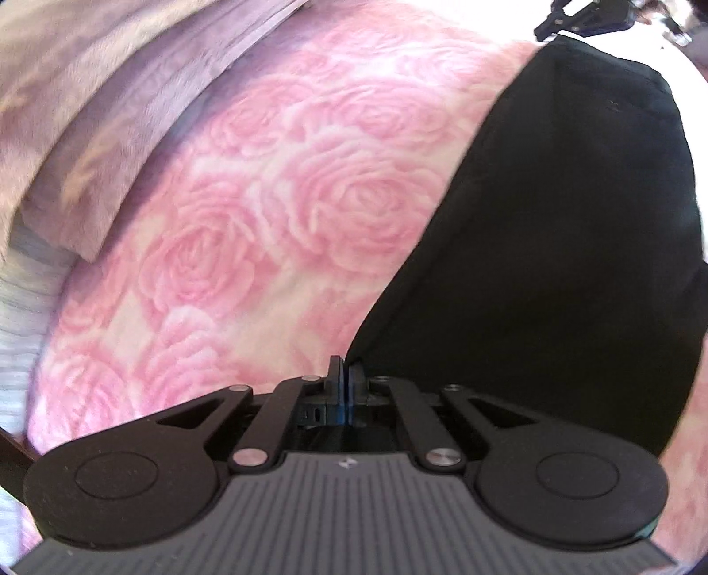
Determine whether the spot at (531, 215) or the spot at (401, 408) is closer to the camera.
the spot at (401, 408)

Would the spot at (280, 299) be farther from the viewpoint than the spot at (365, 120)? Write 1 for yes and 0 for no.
0

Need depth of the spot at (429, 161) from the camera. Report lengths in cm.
approx. 24.1 cm

